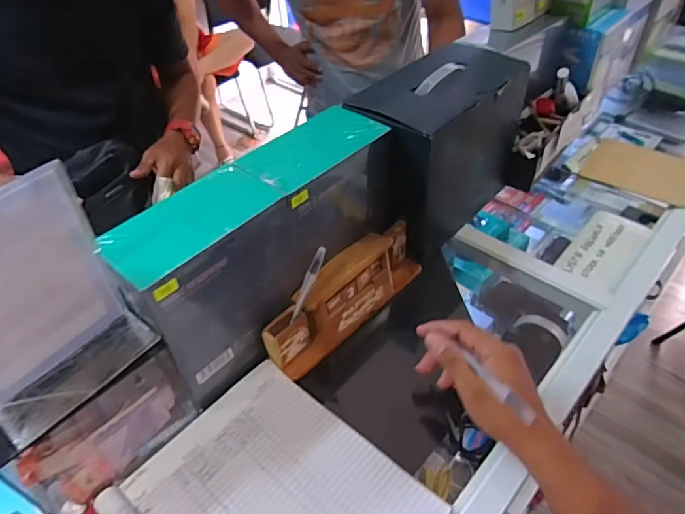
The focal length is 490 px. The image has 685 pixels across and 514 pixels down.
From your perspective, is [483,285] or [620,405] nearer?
[483,285]

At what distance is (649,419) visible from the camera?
1.586 meters

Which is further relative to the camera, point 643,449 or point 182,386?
point 643,449

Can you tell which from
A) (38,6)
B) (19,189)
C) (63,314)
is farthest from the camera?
(38,6)

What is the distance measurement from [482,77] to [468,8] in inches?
20.52

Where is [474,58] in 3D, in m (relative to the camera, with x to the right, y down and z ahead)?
(0.177, -0.265, 0.659)

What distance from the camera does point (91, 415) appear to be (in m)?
0.448

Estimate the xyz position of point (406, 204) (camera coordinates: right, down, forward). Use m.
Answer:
(0.081, -0.067, 0.625)

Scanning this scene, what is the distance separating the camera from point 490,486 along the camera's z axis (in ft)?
1.496

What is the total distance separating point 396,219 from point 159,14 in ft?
2.237

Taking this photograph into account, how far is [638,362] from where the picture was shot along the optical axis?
1.681 meters

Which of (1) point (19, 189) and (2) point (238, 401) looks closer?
(1) point (19, 189)

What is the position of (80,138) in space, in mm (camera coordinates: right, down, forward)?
(-509, -230, 956)

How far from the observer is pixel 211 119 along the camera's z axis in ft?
7.415

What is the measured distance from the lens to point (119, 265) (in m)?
0.413

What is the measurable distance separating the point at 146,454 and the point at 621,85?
1.385m

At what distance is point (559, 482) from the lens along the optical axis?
1.402 ft

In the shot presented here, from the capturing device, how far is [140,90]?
981 mm

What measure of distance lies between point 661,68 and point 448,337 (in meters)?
1.109

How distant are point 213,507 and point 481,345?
29.1 cm

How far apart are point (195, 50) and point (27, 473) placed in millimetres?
2216

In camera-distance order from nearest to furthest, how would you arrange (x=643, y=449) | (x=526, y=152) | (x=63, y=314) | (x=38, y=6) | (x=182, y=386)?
(x=63, y=314) → (x=182, y=386) → (x=526, y=152) → (x=38, y=6) → (x=643, y=449)

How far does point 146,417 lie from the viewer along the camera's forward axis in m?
0.460
